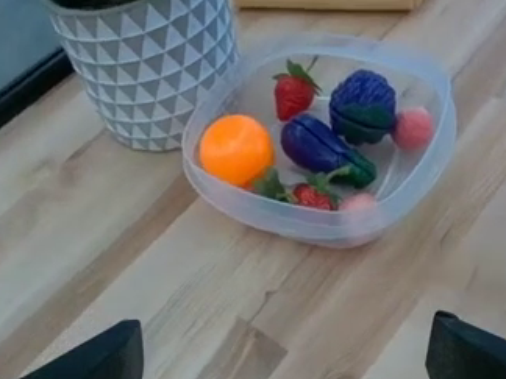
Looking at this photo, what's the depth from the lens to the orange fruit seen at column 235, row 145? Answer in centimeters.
34.0
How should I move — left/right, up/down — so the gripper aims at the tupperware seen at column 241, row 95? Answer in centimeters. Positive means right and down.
(-0.6, -3.5)
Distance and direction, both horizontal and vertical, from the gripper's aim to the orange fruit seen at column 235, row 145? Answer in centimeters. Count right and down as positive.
(-1.1, -0.6)
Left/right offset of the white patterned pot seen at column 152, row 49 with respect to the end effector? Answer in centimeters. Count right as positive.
-6.7
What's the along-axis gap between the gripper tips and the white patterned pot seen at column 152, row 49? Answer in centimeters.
27.3
